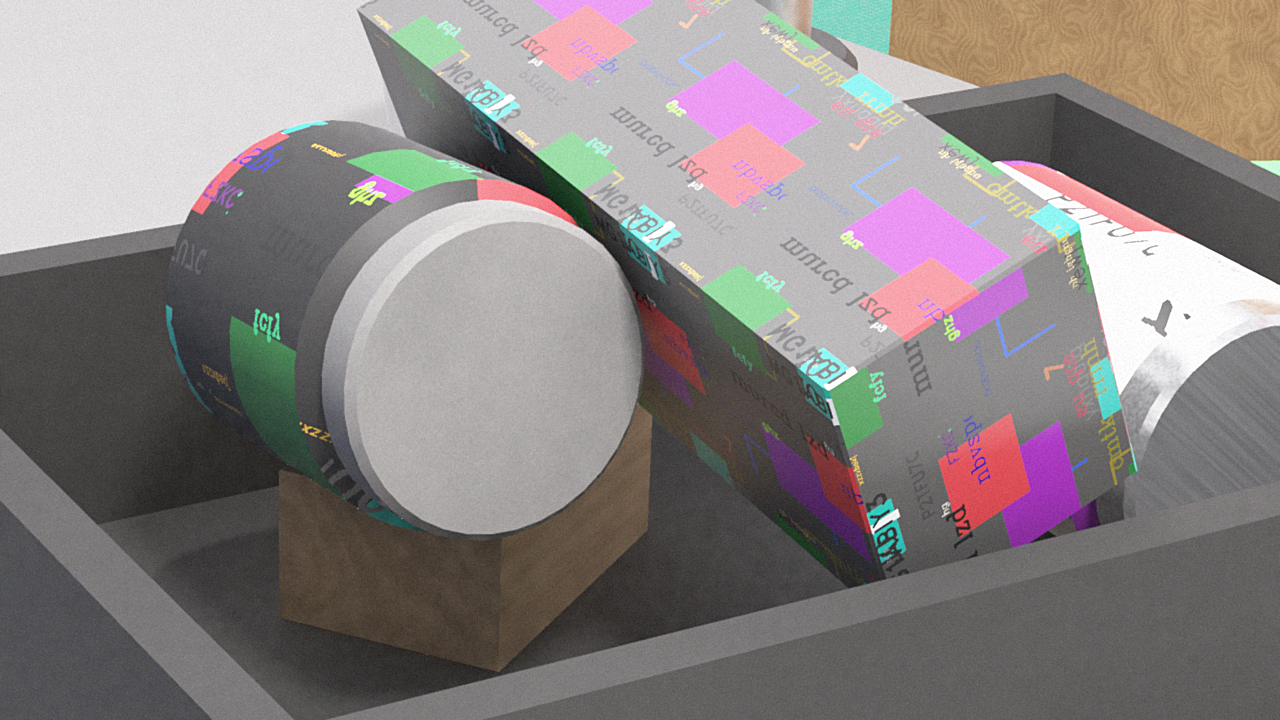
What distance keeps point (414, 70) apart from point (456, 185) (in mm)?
81

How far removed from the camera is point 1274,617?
0.765 metres

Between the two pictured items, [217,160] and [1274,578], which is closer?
[1274,578]

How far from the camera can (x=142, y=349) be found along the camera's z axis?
2.892 feet

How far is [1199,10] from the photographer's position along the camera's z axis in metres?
1.585

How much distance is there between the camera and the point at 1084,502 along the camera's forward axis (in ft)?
2.496

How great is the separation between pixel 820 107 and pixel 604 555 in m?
0.153

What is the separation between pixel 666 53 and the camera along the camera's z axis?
805mm

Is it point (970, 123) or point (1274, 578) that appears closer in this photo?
point (1274, 578)

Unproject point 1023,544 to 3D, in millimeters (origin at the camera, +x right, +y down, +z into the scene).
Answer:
(82, 40, 757)

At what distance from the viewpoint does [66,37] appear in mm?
1261

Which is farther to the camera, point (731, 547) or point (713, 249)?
point (731, 547)

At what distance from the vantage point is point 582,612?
85.8 cm

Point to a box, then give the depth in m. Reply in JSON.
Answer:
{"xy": [793, 265], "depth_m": 0.736}

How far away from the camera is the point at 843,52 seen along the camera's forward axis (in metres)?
1.164

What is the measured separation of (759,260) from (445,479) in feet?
0.275

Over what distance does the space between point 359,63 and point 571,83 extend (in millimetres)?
449

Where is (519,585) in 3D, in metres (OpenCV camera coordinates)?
(-0.028, 0.053, 0.829)
